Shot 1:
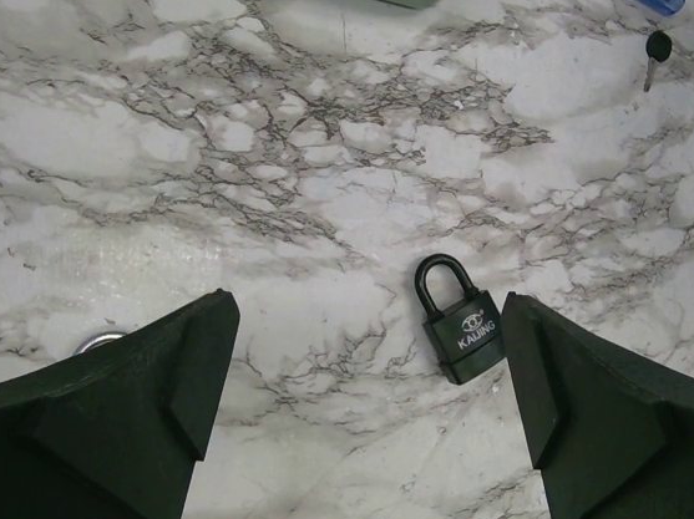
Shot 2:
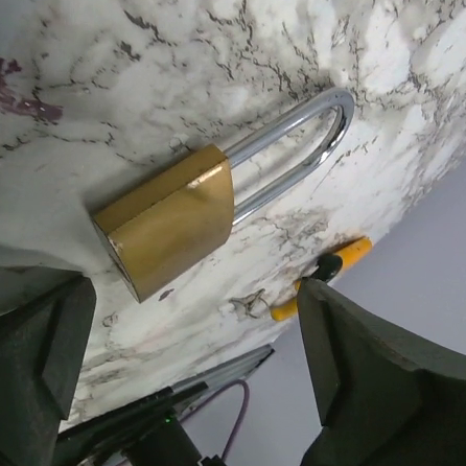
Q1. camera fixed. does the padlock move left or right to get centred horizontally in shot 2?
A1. right

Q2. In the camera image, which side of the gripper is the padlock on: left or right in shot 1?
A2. right

